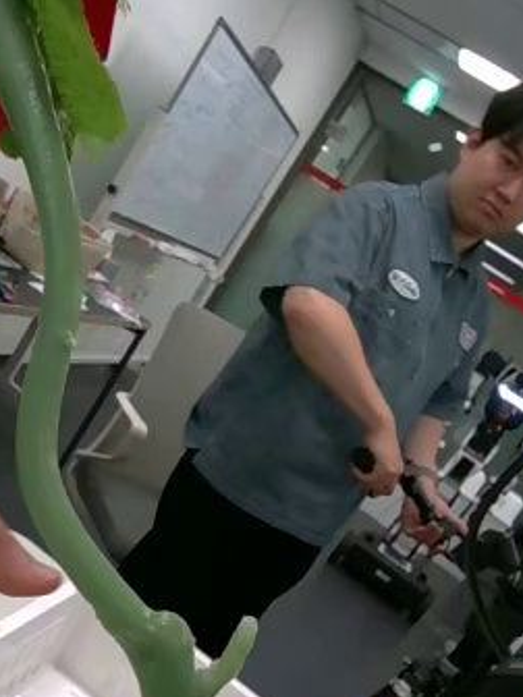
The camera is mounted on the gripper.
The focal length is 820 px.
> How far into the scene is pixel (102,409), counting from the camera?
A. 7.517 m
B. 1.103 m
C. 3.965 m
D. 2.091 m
C
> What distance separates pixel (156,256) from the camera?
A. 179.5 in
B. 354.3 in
A
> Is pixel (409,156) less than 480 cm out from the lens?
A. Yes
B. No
B
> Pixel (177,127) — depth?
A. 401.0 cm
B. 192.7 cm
A
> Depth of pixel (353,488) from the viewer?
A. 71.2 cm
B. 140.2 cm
B
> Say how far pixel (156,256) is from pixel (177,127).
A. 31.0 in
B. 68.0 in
A
